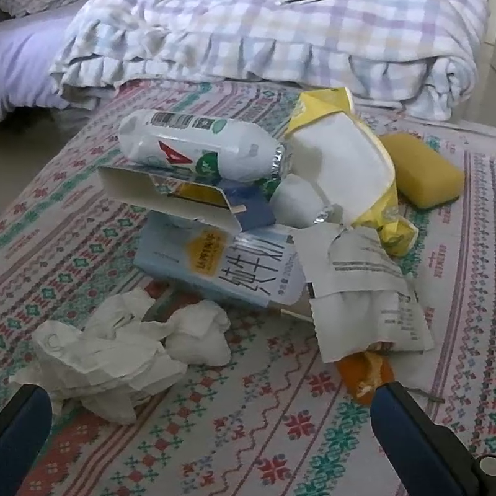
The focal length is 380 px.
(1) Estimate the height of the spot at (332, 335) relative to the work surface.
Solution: Approx. 0.039 meters
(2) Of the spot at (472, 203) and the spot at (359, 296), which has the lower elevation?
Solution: The spot at (472, 203)
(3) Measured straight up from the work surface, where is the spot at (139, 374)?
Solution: Approx. 0.036 meters
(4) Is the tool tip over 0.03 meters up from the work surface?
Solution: Yes
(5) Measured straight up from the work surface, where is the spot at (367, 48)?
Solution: Approx. 0.090 meters
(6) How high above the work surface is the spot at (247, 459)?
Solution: Approx. 0.000 meters
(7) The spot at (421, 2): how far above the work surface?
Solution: Approx. 0.159 meters
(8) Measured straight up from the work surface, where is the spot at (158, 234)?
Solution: Approx. 0.037 meters
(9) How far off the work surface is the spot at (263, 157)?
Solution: Approx. 0.082 meters
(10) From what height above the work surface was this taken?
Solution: Approx. 0.195 meters
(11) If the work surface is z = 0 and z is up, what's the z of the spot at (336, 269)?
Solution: Approx. 0.053 meters
